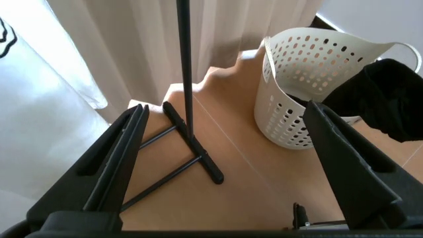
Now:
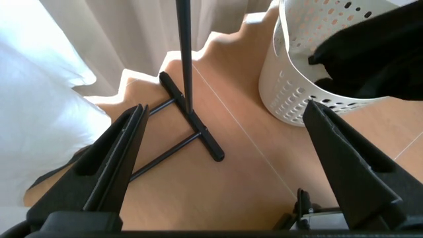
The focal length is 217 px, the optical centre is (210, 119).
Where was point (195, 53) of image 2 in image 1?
[196, 85]
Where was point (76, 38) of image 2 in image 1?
[93, 69]
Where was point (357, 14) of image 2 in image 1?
[335, 48]
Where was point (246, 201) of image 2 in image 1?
[247, 224]
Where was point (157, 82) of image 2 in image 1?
[161, 111]
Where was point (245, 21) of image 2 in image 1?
[240, 57]
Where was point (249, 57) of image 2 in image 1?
[244, 88]
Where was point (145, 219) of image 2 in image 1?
out of view
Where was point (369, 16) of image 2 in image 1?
[345, 50]
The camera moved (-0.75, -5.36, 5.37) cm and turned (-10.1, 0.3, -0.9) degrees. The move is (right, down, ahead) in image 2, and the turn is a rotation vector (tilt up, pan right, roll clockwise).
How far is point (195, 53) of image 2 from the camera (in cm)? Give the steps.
In image 1: (196, 85)
Lens distortion: small
Corrected for the turn = (196, 85) rotated by (10.1, -0.3, 0.9) degrees = (195, 44)
Shift in y = 44 - 53 = -9 px, too small to triangulate
Depth ~ 91.7 cm
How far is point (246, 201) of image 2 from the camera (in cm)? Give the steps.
In image 1: (247, 224)
Lens distortion: small
Corrected for the turn = (247, 224) rotated by (10.1, -0.3, 0.9) degrees = (242, 181)
Shift in y = 181 - 201 = -20 px
Pixels from centre = 181 - 119 = 62 px
Depth = (focal length * move down - pixels from centre * move ahead) / shift = (217 * (-5.36) - 62 * 5.37) / (-20) = (-1163.12 - 332.94) / (-20) = -1496.06 / (-20) = 74.8 cm
